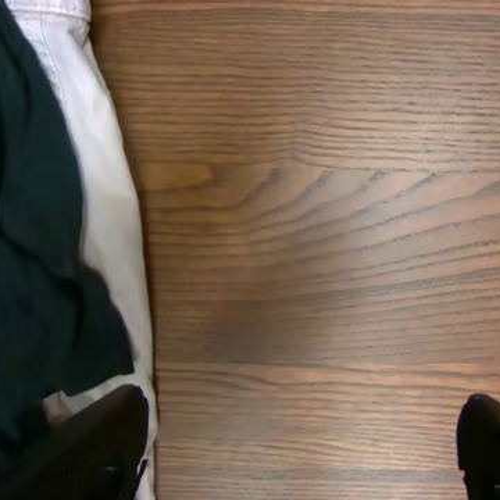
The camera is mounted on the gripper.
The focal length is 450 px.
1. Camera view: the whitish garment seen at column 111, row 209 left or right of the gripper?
left
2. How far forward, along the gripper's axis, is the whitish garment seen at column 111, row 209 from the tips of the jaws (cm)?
roughly 16.2 centimeters
